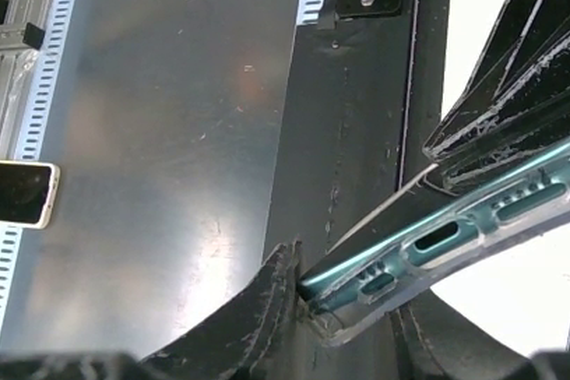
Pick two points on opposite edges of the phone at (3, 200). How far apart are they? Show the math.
True size ≈ 7.7 cm
Edges: (1, 223), (9, 160)
Apparent size = √((9 − 1)² + (223 − 160)²) = 64 px
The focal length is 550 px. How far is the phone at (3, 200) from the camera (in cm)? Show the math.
Depth = focal length × true size / apparent size = 550 × 7.7 / 64 = 66.2 cm
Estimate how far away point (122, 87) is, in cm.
63.6
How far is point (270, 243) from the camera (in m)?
0.527
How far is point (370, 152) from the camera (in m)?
0.516
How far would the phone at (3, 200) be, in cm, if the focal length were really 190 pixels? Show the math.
Depth = focal length × true size / apparent size = 190 × 7.7 / 64 = 22.9 cm
